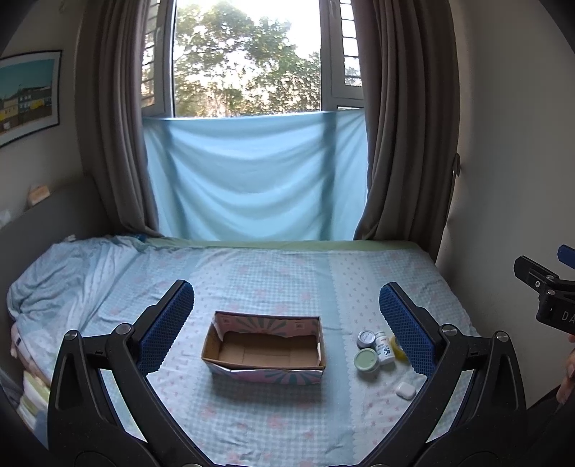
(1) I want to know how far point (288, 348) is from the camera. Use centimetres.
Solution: 57.3 centimetres
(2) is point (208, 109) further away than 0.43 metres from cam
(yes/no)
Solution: yes
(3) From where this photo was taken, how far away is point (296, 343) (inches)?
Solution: 23.2 inches
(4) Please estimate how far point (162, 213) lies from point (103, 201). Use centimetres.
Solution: 42.5 centimetres
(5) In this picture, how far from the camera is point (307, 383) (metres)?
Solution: 0.468 metres
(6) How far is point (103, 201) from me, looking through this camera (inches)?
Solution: 39.1 inches
